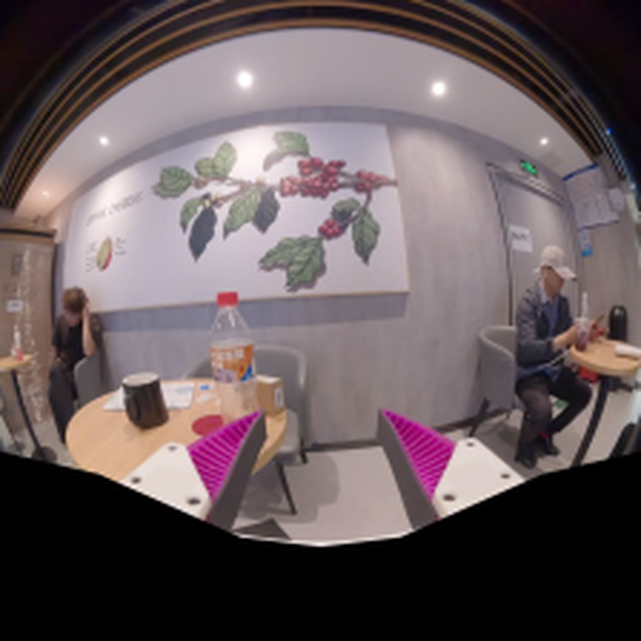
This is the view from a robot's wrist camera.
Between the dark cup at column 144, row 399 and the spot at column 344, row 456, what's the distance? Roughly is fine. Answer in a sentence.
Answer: They're about 1.4 meters apart.
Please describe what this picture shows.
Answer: The picture shows an indoor seating area with round tables, two seated people and a large plant illustration on the wall, viewed from behind a gripper with magenta ridged fingers.
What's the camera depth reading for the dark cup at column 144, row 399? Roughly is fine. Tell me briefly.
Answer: Estimated at 0.4 meters.
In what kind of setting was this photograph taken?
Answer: It was taken in an indoor seating area resembling a café.
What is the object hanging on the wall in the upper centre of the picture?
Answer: A large botanical picture
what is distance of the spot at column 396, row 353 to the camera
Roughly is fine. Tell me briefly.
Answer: Depth: 1.5 meters.
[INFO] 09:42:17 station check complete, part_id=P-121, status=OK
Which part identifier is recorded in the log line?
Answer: The recorded part identifier is P-121.
